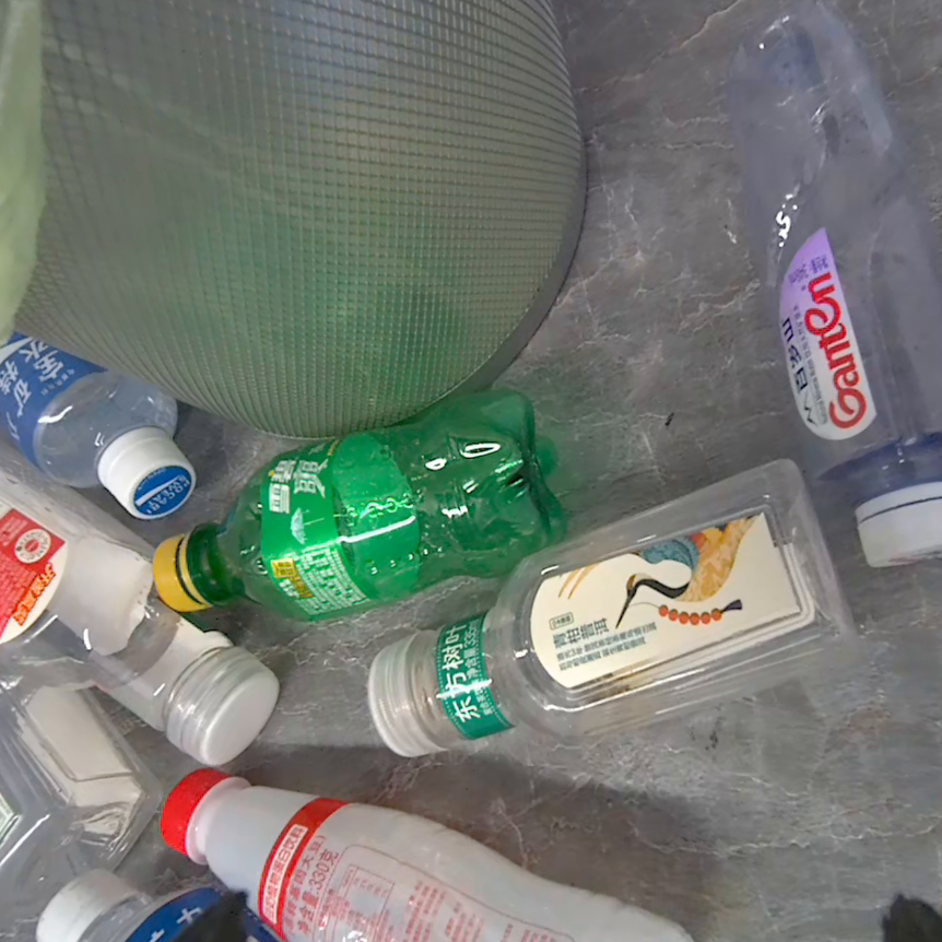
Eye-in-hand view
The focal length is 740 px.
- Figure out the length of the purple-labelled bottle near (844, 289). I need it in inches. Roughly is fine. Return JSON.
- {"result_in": 7}
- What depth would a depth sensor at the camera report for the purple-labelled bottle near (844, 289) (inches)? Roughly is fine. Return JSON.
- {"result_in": 9}
